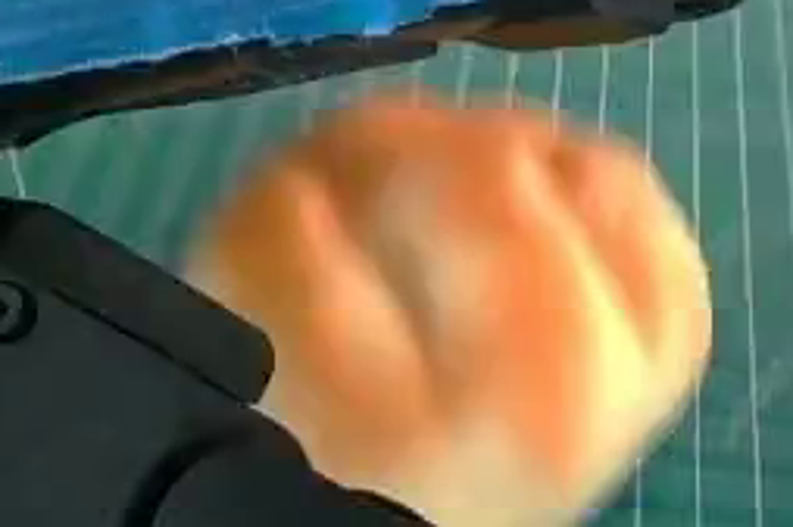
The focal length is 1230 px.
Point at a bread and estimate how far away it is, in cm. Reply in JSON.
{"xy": [476, 279], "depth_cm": 16.3}
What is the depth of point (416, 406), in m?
0.154
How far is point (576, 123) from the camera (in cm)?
24.8
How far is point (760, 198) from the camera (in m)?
0.241
